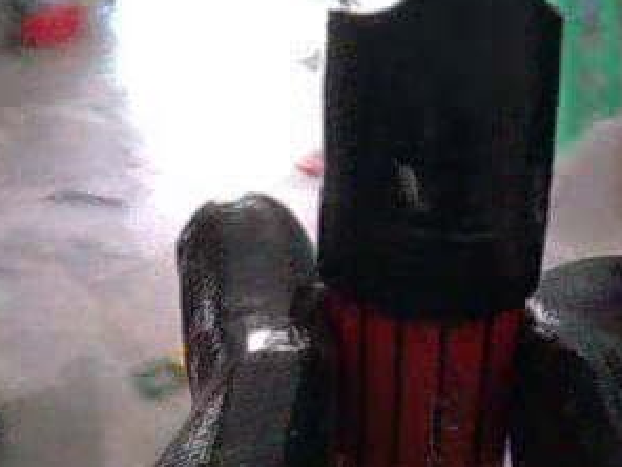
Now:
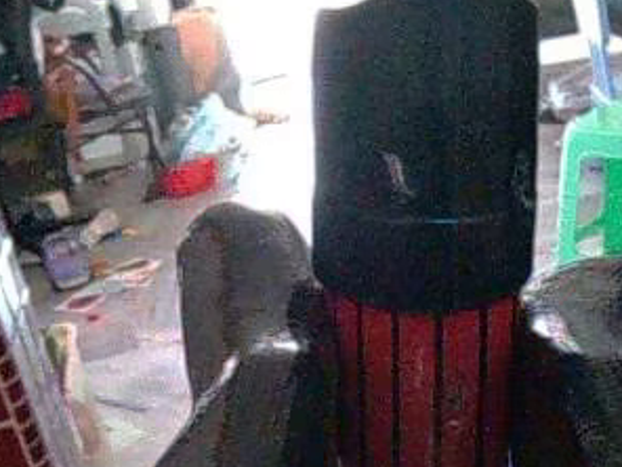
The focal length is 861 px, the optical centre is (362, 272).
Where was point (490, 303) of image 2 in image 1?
on the gripper
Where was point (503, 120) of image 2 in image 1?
on the gripper
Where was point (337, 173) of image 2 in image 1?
on the gripper
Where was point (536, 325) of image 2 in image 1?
on the gripper
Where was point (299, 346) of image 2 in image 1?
on the gripper
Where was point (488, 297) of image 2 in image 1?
on the gripper
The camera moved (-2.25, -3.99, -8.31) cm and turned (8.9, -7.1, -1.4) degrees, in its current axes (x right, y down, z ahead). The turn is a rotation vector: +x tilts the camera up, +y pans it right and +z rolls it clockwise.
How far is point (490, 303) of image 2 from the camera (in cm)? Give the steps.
Match in image 1: it moves with the camera, so can't triangulate
Estimated depth ≈ 8.4 cm
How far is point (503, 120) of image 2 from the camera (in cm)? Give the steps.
Match in image 1: it moves with the camera, so can't triangulate
Estimated depth ≈ 7.8 cm
